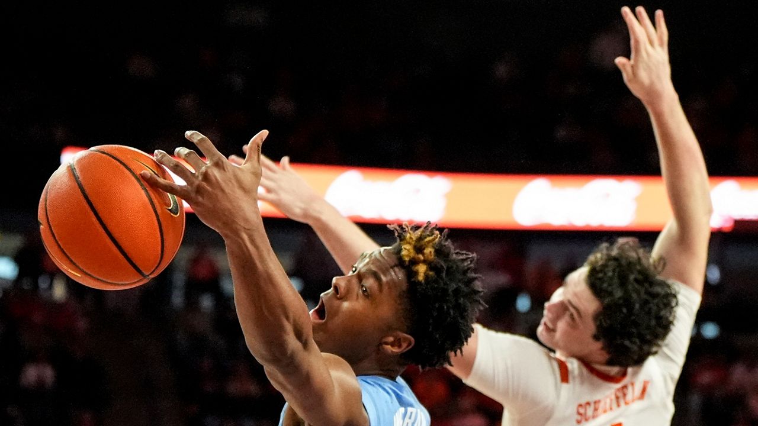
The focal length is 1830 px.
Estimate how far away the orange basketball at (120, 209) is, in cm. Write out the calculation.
Endpoints: (38, 217), (185, 217)
Actual size: about 25.9 cm
Size in the image = 185 - 38 = 147 px
Depth = focal length * actual size / size in the image = 1830 * 25.9 / 147 = 322.4 cm
